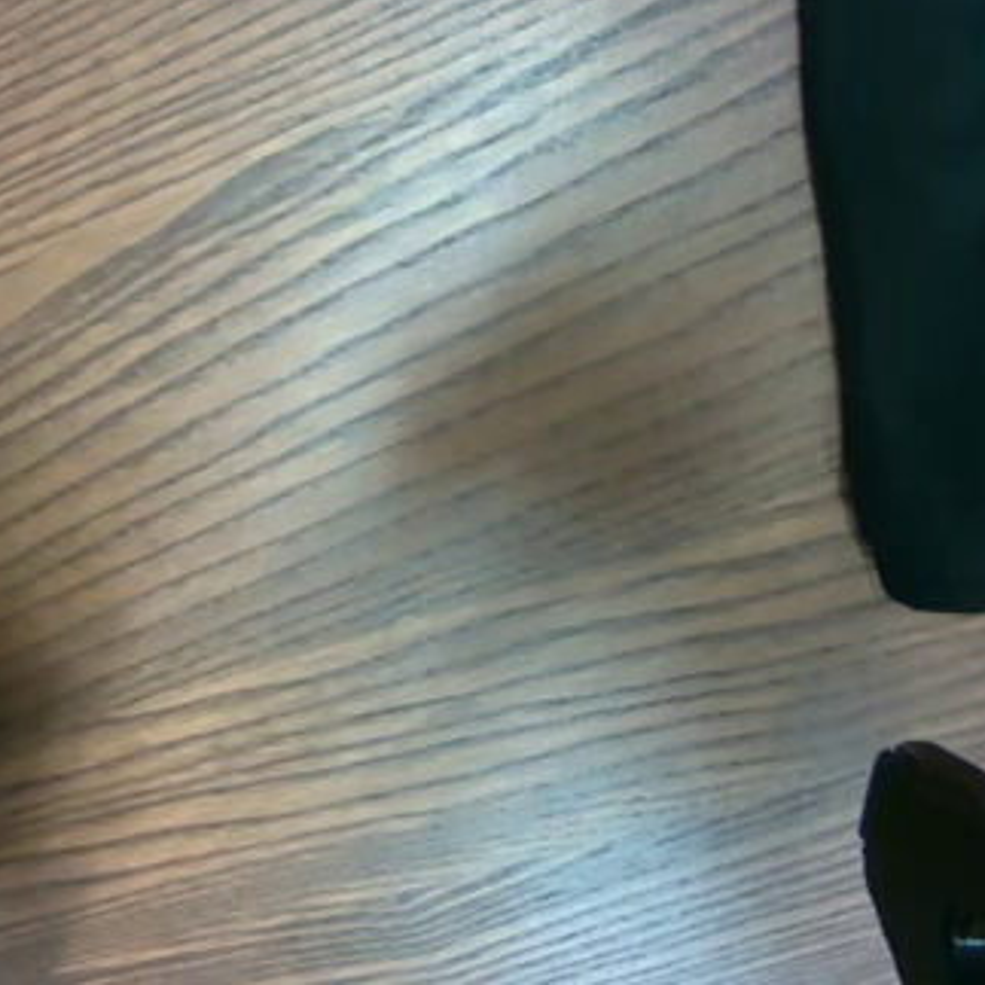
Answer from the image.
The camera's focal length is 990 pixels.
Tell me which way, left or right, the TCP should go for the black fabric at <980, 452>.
right
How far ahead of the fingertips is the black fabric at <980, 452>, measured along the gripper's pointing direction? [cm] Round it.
Something like 13 cm.
